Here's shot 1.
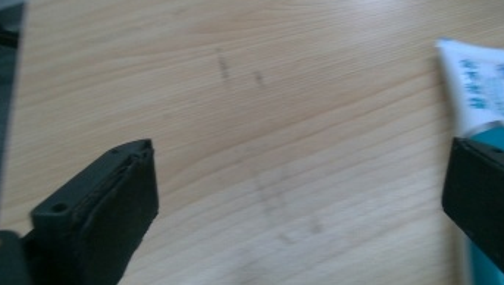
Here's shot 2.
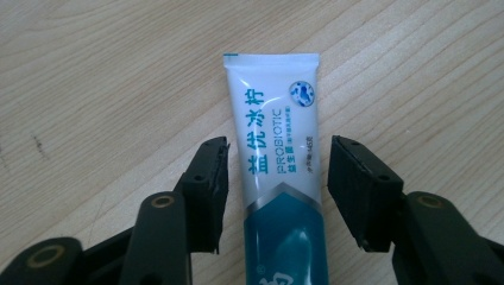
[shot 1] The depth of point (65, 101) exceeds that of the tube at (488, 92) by 0.069 m.
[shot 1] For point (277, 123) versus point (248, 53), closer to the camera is point (277, 123).
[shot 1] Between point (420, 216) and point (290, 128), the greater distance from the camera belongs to point (290, 128).
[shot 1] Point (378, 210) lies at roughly 0.156 m from the camera.
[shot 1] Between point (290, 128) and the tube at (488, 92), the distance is 0.104 m.
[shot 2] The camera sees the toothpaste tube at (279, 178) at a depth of 0.106 m.
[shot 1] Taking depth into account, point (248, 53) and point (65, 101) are 0.132 m apart.
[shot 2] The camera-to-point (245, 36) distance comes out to 0.137 m.
